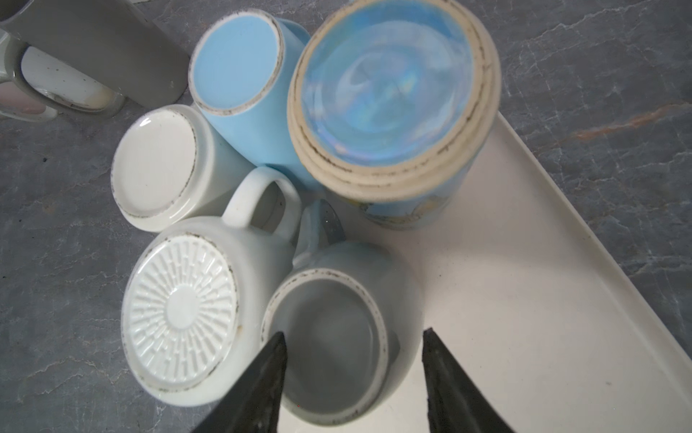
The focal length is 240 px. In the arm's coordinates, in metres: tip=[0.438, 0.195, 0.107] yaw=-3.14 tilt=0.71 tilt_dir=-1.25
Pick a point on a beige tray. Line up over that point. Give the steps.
Beige tray: pixel (541, 318)
Going straight down, the gripper lands at: (352, 349)
Gap right in the picture ≈ 0.102 m
Gap up in the picture ≈ 0.000 m
Picture right, in the arm's axes = (cos(yaw), sin(yaw)) = (cos(-3.14), sin(-3.14)) = (-1.000, -0.002)
Picture up, in the arm's axes = (-sin(yaw), cos(yaw)) = (0.002, -1.000)
Move = gap right × picture right + gap up × picture up = 0.102 × (-1.000, -0.002) + 0.000 × (0.002, -1.000) = (-0.102, 0.000) m
Target = tip + move = (0.438, 0.195) + (-0.102, 0.000) = (0.336, 0.195) m
Distance to move = √((-0.102)² + 0.000²) = 0.102 m
Already lined up (within 0.02 m)? 0.102 ≥ 0.02, so no
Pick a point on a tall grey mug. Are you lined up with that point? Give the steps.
Tall grey mug: pixel (99, 35)
Going straight down, the gripper lands at: (352, 349)
Gap right in the picture ≈ -0.229 m
Gap up in the picture ≈ 0.206 m
Picture right, in the arm's axes = (cos(yaw), sin(yaw)) = (cos(-3.14), sin(-3.14)) = (-1.000, -0.002)
Picture up, in the arm's axes = (-sin(yaw), cos(yaw)) = (0.002, -1.000)
Move = gap right × picture right + gap up × picture up = -0.229 × (-1.000, -0.002) + 0.206 × (0.002, -1.000) = (0.229, -0.206) m
Target = tip + move = (0.438, 0.195) + (0.229, -0.206) = (0.667, -0.011) m
Distance to move = √(0.229² + (-0.206)²) = 0.308 m
Lined up (within 0.02 m)? 0.308 ≥ 0.02, so no
